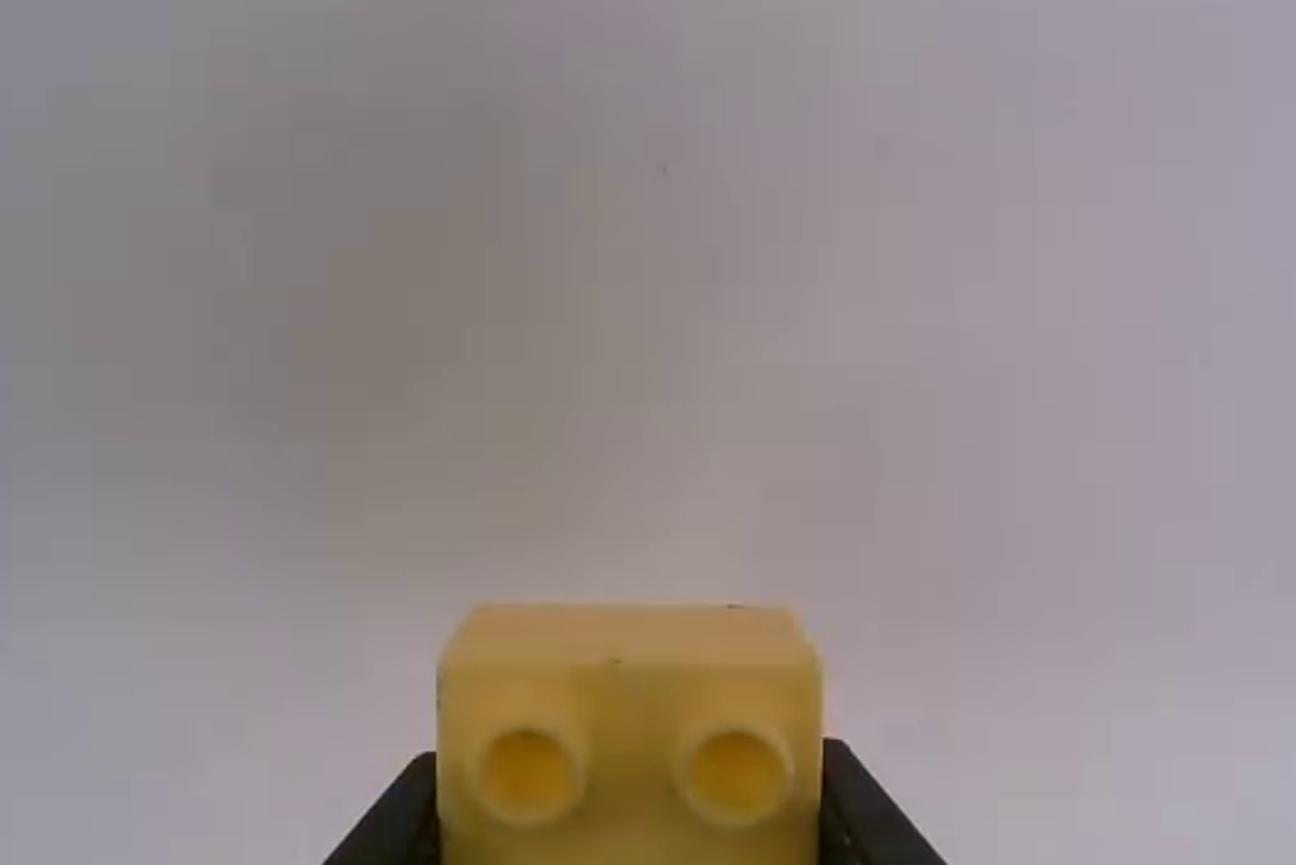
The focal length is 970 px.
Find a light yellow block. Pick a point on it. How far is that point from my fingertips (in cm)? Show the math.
Where the fingertips would meet: pixel (629, 802), depth ~ 9.5 cm
Light yellow block: pixel (634, 750), depth ~ 7.8 cm
Ahead = object depth - fingertip depth = 7.8 - 9.5 = -1.7 cm
Right of the fingertips ~ 0.0 cm
Down from the fingertips ~ -1.0 cm
Straight-line distance = sqrt(ahead**2 + right**2 + down**2) = sqrt((-1.7)**2 + 0.0**2 + (-1.0)**2) = 2.0 cm
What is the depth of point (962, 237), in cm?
14.9
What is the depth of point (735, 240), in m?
0.142
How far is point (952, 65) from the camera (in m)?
0.141
